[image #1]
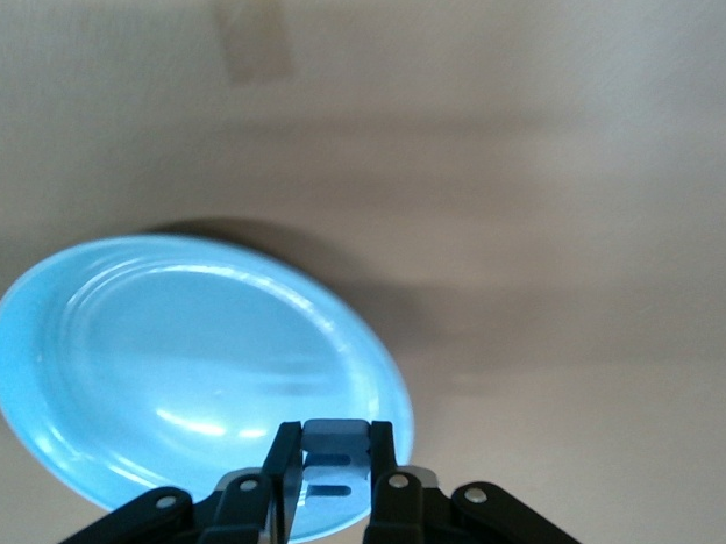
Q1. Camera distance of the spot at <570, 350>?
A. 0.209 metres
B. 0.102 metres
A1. A

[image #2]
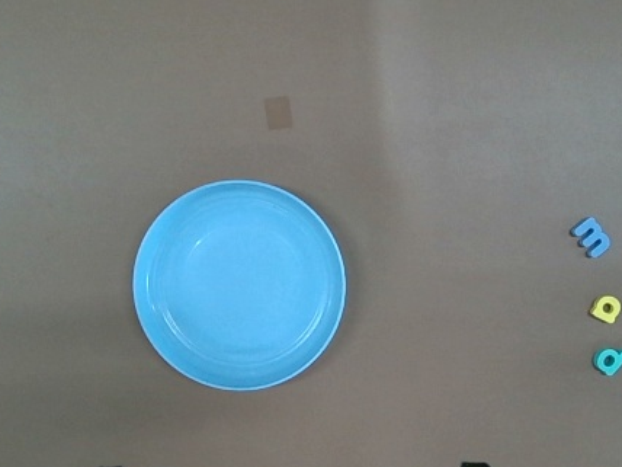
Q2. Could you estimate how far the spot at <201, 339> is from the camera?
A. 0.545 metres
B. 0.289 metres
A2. A

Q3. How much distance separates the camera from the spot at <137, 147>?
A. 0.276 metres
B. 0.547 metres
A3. B

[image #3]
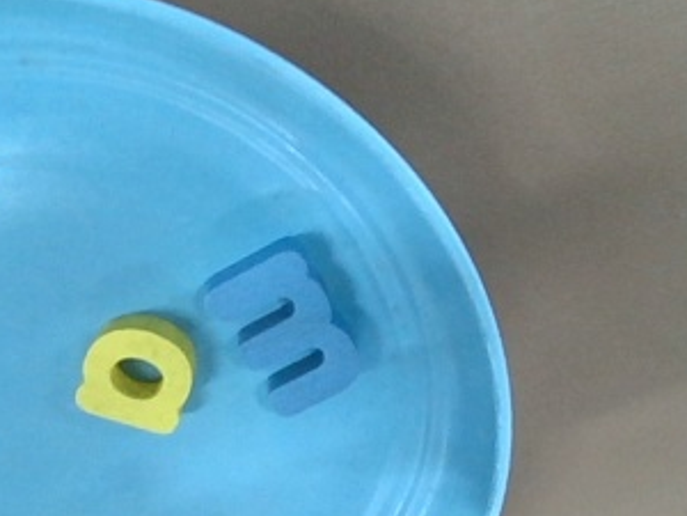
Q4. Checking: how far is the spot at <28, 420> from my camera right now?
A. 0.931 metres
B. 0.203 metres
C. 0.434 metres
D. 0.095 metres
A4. B

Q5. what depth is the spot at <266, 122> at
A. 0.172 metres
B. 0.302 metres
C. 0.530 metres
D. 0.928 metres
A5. A

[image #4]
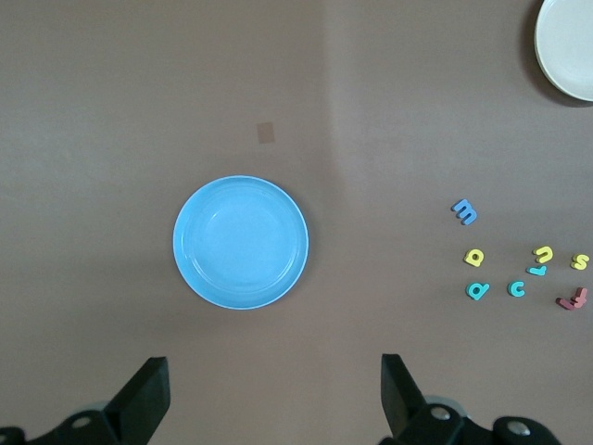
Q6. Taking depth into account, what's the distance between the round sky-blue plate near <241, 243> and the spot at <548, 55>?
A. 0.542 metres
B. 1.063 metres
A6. A

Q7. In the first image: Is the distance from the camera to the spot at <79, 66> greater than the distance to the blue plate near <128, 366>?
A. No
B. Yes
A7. A

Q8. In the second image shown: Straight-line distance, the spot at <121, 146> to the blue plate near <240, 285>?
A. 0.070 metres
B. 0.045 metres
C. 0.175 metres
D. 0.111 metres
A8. C

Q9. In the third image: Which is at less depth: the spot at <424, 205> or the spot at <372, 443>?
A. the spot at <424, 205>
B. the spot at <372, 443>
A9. A

